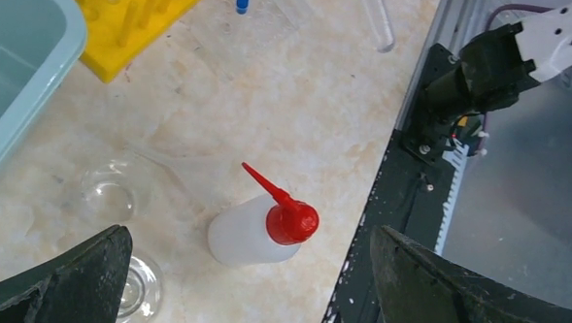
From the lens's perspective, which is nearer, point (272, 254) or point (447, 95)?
point (272, 254)

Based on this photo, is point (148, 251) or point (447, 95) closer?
point (148, 251)

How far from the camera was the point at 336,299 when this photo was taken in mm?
475

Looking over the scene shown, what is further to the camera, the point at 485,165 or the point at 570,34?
the point at 485,165

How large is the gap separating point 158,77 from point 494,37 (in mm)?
384

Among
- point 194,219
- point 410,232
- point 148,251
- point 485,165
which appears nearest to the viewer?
point 148,251

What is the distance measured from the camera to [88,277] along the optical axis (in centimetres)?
10.5

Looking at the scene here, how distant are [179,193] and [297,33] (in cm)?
26.7

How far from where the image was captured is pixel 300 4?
568mm

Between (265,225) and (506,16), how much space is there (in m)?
0.688

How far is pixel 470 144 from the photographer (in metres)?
0.651

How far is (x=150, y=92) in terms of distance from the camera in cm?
43.3

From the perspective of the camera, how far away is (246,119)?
481mm

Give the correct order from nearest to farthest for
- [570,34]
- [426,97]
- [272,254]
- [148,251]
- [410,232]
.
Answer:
[272,254] < [148,251] < [570,34] < [410,232] < [426,97]

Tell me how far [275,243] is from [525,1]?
72.9cm

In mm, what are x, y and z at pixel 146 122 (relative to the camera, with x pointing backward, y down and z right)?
(-423, -40, -144)

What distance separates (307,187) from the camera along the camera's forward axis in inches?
19.55

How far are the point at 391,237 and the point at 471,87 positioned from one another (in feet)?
1.519

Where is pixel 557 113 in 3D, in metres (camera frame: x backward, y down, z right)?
(-0.790, -0.085, 0.481)

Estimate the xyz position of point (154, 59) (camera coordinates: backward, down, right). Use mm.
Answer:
(-446, -109, -141)

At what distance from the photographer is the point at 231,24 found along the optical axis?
0.506 metres

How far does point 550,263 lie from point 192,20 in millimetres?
630

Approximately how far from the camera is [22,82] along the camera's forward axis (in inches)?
14.23
